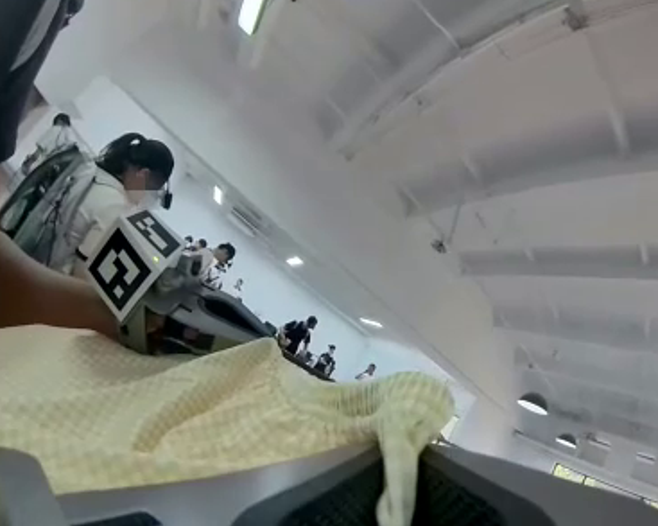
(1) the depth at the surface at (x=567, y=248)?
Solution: 242.6 centimeters
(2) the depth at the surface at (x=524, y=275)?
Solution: 308.1 centimeters
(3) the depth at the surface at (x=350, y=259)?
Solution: 394.1 centimeters
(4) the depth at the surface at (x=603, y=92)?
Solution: 121.3 centimeters
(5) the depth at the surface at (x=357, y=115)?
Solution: 273.0 centimeters
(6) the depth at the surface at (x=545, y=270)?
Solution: 277.3 centimeters
